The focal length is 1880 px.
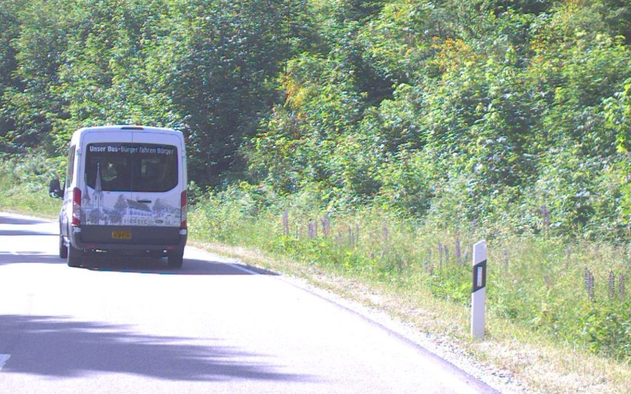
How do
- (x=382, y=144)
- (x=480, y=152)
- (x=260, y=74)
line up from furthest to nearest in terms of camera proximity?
(x=260, y=74)
(x=382, y=144)
(x=480, y=152)

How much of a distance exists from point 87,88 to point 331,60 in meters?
18.5

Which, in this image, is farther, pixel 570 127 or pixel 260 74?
pixel 260 74

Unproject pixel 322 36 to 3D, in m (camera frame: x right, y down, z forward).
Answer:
(0.21, -5.34, 63.06)

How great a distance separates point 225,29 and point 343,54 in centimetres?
385

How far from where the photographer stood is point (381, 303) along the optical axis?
23.7m

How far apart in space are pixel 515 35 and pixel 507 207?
426 inches

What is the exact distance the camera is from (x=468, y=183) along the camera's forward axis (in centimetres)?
3820

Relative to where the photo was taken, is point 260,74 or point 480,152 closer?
point 480,152

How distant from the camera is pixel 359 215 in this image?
4323 centimetres

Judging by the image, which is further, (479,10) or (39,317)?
(479,10)

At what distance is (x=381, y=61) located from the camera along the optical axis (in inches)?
2013

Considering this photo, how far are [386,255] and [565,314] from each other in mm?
12682

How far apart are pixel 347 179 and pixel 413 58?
424cm

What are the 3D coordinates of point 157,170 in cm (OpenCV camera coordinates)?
(-263, -44, 3127)

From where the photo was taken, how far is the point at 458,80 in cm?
4242

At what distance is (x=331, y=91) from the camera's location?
5590cm

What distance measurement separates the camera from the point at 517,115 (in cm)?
3613

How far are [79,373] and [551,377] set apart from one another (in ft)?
12.5

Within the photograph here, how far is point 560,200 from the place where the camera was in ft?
99.8

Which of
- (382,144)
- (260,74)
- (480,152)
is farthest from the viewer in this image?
(260,74)

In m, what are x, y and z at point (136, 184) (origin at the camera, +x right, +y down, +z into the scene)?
(-2.99, -0.21, 31.33)

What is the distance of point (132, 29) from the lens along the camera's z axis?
220 ft
